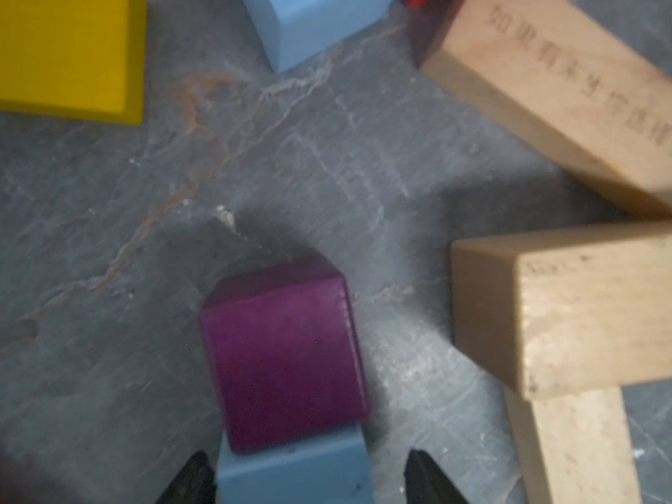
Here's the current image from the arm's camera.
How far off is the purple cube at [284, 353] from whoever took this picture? 2.9 inches
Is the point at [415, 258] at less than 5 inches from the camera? yes
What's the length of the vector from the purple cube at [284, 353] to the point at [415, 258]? 1.9 inches
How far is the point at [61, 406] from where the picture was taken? 3.8 inches
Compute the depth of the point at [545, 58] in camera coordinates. 3.6 inches
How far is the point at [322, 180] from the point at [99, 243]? 2.3 inches
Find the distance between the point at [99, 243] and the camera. 3.6 inches
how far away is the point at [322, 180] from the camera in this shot 3.9 inches
